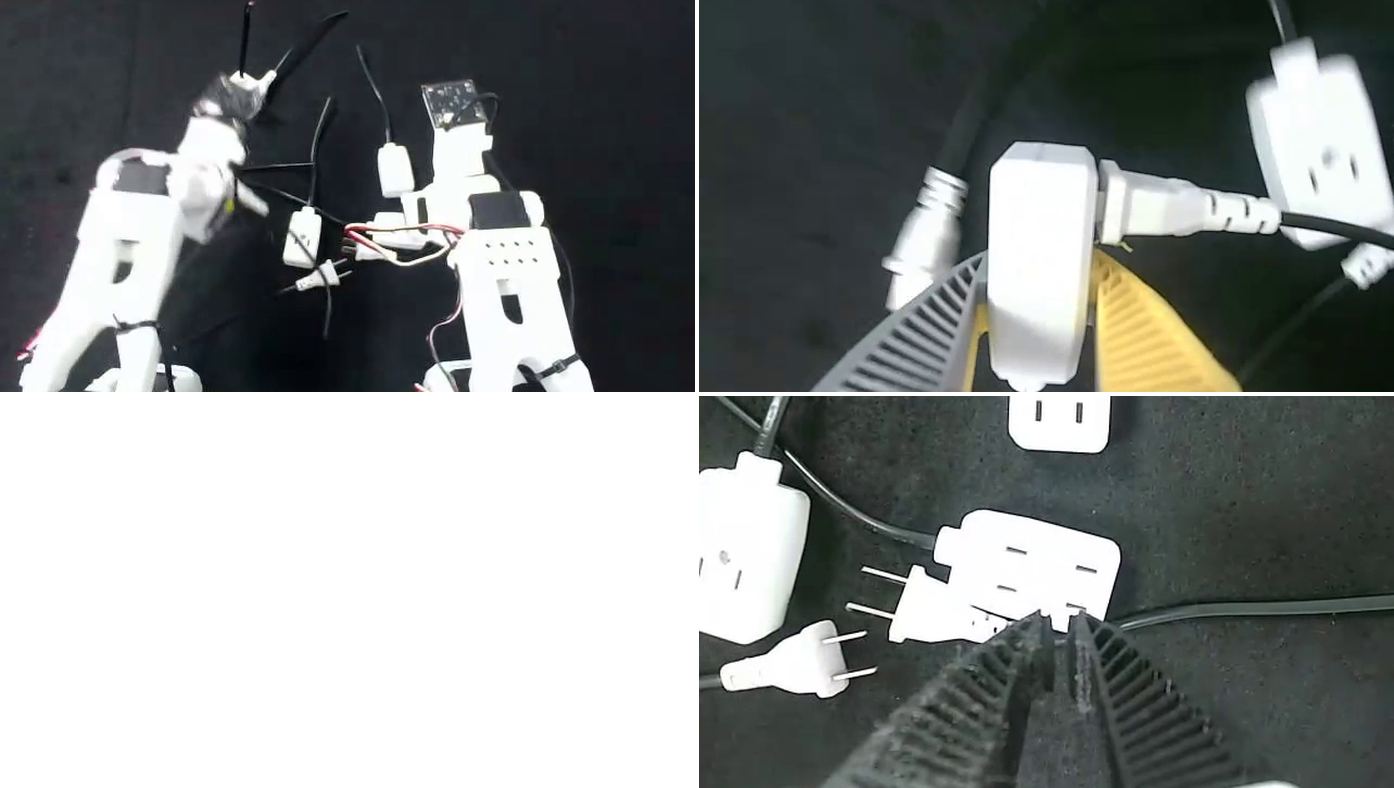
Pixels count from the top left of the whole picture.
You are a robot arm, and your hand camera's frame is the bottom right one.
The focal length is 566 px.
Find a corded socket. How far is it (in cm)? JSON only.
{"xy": [743, 562], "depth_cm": 17.2}
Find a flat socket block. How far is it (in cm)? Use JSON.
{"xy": [1034, 569], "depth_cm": 17.1}
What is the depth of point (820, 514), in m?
0.187
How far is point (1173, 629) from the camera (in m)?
0.189
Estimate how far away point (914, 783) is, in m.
0.083
